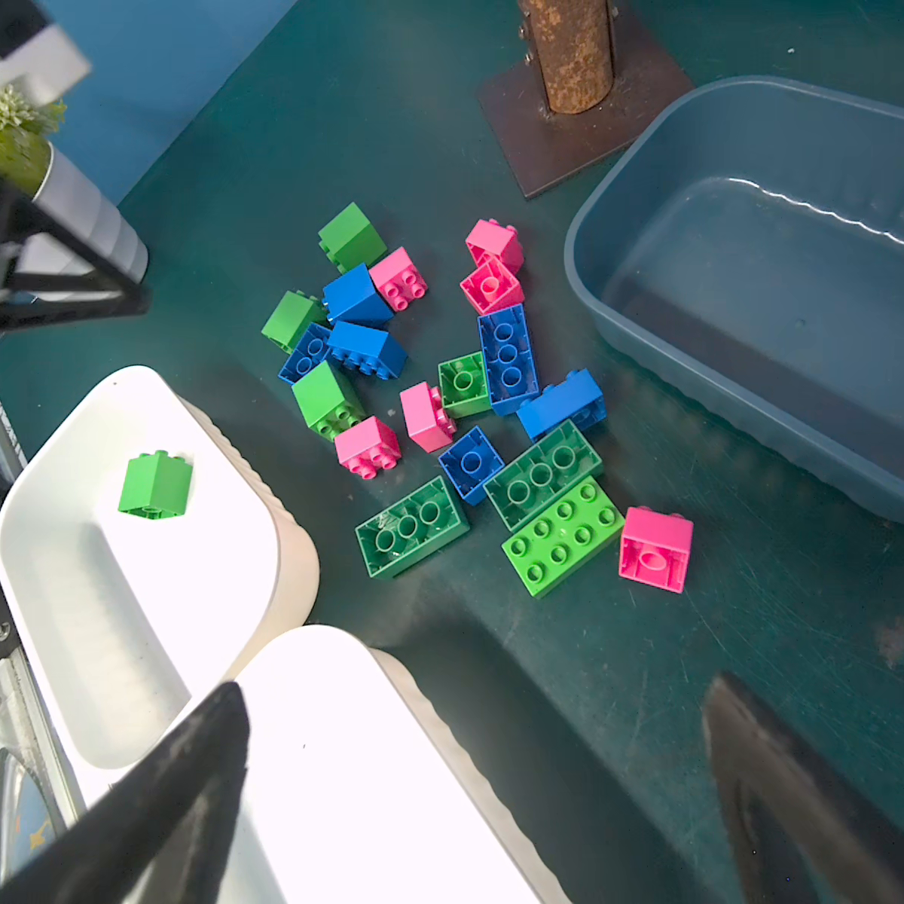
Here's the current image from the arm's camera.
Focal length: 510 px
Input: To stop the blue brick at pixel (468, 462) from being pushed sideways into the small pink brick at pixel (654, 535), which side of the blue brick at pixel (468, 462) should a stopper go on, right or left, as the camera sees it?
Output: right
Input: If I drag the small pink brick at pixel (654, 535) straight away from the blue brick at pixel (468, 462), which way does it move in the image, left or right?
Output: right
